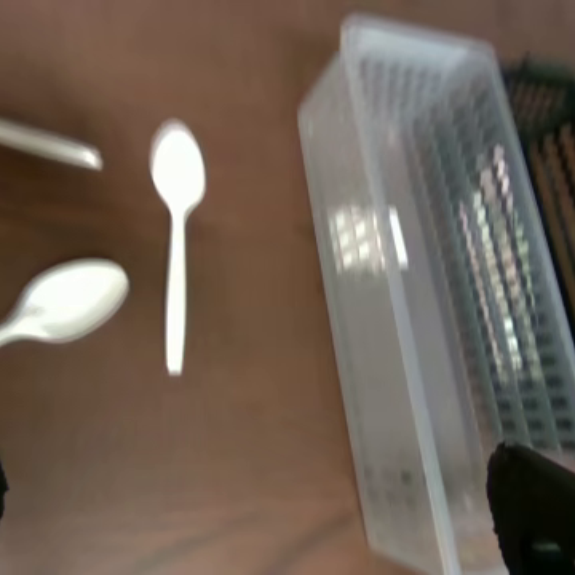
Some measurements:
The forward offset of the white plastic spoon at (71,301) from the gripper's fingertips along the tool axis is 19 cm.
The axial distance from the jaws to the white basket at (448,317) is 28 cm.
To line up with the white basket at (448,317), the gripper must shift right.
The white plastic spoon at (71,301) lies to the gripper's left.
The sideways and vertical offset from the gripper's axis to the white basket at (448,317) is 16 cm to the right and 12 cm down.
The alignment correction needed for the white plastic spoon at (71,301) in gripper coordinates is 10 cm to the left and 6 cm down.
